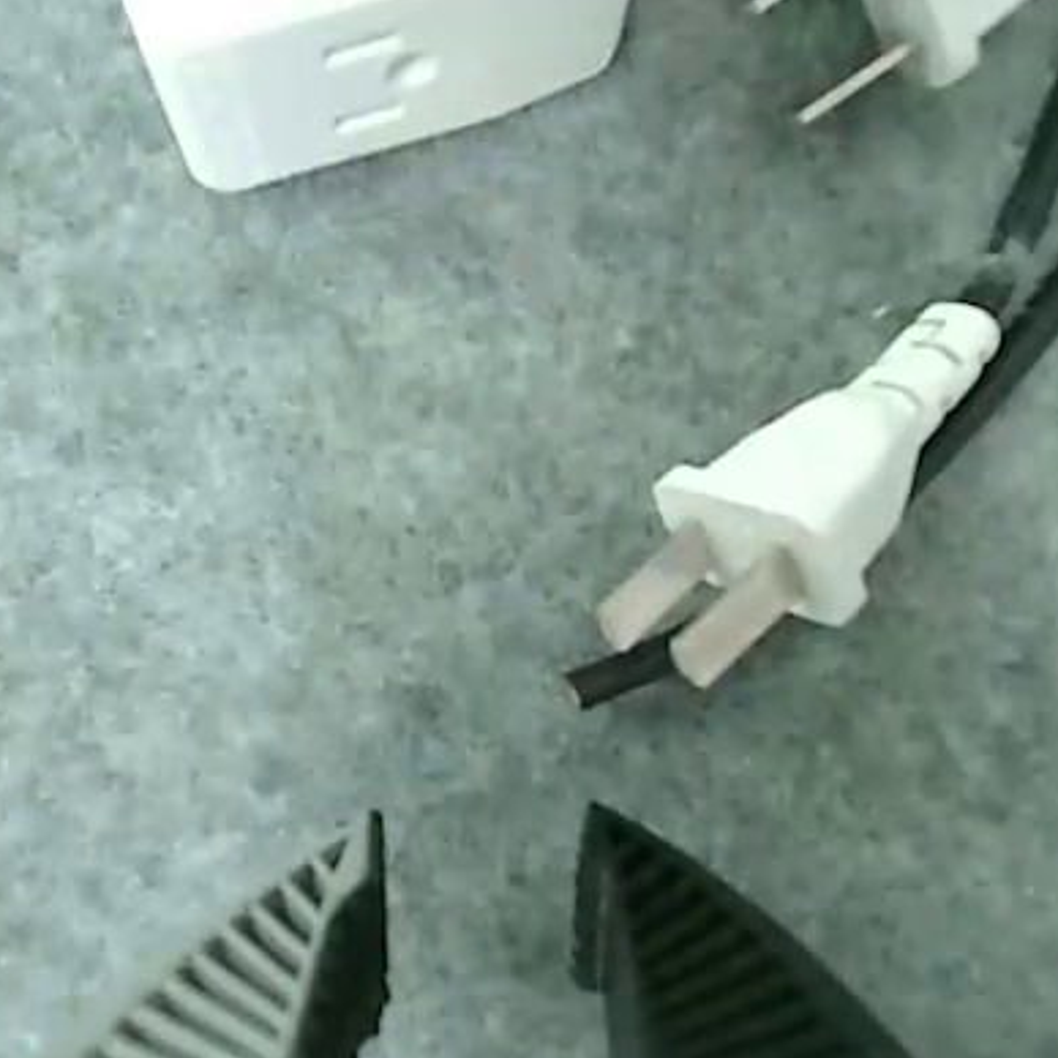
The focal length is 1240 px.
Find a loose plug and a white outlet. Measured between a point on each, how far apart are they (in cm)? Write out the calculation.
Loose plug: pixel (819, 514), depth ~ 10.8 cm
White outlet: pixel (374, 58), depth ~ 11.0 cm
Offset across the image ~ 5.6 cm
Depth offset = 11.0 - 10.8 = 0.2 cm
Distance = sqrt(offset across the image**2 + depth offset**2) = sqrt(5.6**2 + 0.2**2) = 5.6 cm
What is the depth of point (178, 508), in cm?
12.3
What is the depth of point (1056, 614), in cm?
12.5
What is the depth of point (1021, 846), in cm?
12.4
